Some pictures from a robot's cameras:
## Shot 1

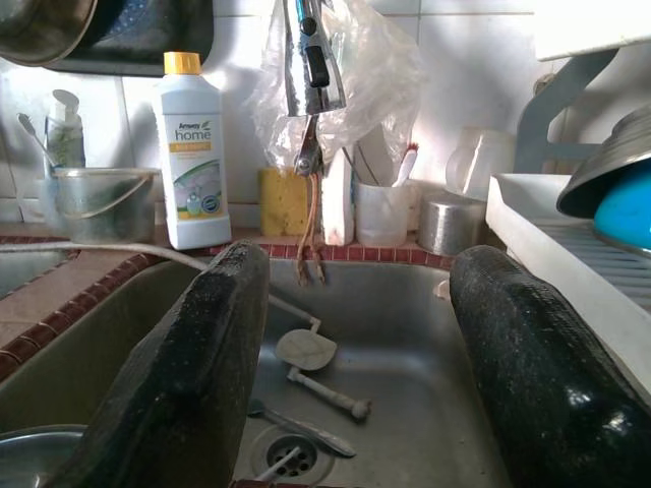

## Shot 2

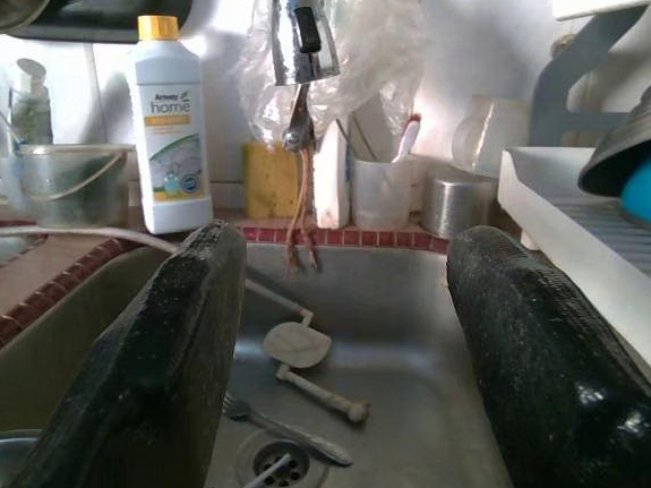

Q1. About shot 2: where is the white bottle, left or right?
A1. left

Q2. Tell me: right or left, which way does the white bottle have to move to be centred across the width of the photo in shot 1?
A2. right

